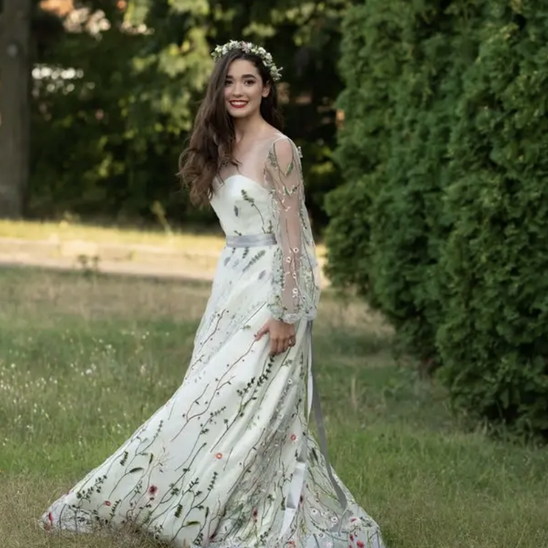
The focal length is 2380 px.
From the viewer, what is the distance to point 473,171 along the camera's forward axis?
522 inches

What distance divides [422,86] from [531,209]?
3298 millimetres

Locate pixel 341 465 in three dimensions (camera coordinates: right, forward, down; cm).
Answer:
(33, 1169, 94)

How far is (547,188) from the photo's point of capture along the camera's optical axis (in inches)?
490

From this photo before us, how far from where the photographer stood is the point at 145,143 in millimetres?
36406

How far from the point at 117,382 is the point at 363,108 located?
15.3ft

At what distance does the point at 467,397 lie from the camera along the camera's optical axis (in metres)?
13.5

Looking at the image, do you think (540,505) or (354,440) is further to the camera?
(354,440)

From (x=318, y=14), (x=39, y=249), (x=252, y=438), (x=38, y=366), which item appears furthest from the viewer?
(x=318, y=14)

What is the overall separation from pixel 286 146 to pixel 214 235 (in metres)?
27.6

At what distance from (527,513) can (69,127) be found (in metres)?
33.1

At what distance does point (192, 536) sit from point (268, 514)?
287 mm

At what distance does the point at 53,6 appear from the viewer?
45.2 m

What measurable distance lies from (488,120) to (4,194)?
26.0m

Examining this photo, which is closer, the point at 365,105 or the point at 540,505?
the point at 540,505

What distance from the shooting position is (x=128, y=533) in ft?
29.3

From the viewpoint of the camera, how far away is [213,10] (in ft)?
110

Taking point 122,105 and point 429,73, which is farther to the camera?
point 122,105

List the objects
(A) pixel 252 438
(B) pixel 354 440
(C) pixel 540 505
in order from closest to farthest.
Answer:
1. (A) pixel 252 438
2. (C) pixel 540 505
3. (B) pixel 354 440

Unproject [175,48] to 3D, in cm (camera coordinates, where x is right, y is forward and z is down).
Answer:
(-138, 3327, -316)

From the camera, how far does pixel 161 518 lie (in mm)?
8689

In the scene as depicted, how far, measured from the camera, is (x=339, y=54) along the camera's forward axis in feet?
118

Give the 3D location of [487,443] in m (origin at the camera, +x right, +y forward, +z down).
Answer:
(1.16, 12.90, 0.92)
